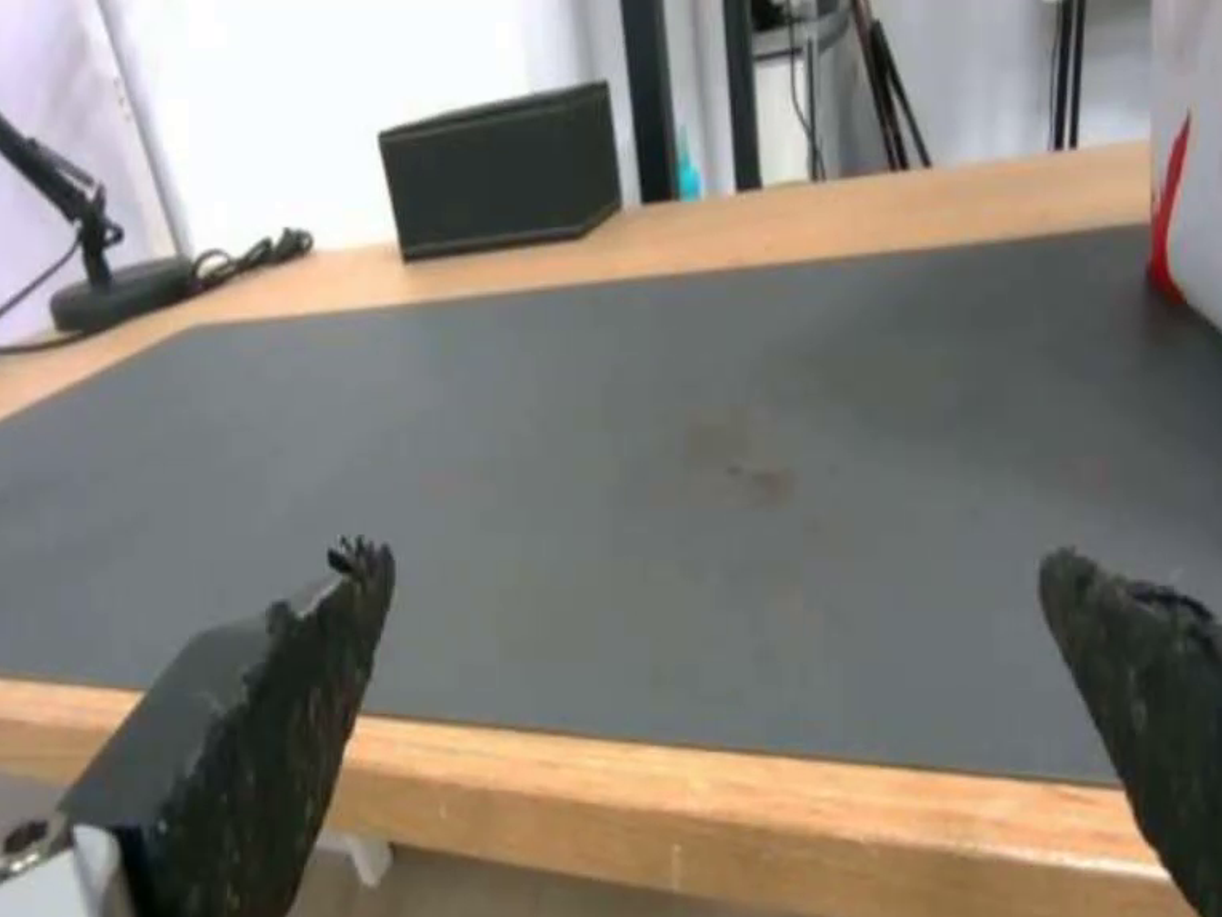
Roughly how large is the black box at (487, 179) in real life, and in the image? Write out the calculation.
Physical span ≈ 22.4 cm
Opposite edges: (392, 199), (614, 153)
Apparent span = √((614 - 392)² + (199 - 153)²) = 227 px
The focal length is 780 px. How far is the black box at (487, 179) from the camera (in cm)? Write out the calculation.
Distance from the camera = focal length × physical span / apparent span = 780 × 22.4 / 227 = 77.0 cm
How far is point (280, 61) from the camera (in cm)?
90.2
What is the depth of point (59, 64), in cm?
92.9
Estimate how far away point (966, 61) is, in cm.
259.4
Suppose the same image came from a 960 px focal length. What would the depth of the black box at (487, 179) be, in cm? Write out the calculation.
Distance from the camera = focal length × physical span / apparent span = 960 × 22.4 / 227 = 94.7 cm
